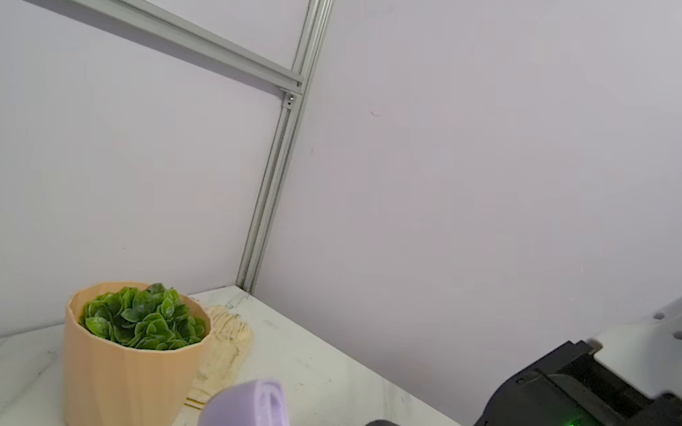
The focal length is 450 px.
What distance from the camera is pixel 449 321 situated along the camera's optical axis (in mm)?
770

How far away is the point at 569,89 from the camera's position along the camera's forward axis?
0.69 m

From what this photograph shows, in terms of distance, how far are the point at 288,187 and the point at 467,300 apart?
1.310 feet

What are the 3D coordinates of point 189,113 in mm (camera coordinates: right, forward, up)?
(-228, 694, 135)

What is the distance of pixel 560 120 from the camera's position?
69.4 centimetres

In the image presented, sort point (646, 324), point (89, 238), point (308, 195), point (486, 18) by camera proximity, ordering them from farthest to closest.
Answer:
1. point (308, 195)
2. point (486, 18)
3. point (89, 238)
4. point (646, 324)

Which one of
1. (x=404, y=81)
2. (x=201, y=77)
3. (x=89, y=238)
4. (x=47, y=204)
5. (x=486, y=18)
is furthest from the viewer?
(x=404, y=81)

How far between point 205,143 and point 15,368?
1.306 ft

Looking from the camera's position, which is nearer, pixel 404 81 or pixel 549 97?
pixel 549 97

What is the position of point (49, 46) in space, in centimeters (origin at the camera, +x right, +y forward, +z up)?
(-31.4, 50.0, 16.4)

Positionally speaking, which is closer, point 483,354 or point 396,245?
point 483,354

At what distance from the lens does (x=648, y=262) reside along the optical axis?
645 millimetres

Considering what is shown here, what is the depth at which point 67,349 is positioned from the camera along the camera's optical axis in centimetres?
40.3

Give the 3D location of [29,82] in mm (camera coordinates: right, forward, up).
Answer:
(-334, 495, 127)

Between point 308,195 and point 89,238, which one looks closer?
point 89,238

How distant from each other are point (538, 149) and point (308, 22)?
45.1 cm

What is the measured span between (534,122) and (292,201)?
451 mm

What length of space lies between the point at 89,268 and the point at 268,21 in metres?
0.46

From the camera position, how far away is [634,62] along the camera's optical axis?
65.3 centimetres

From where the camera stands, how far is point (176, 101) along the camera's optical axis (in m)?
0.67

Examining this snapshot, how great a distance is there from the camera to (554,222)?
2.292 feet

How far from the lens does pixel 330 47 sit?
33.88 inches

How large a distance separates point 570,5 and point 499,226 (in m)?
0.31
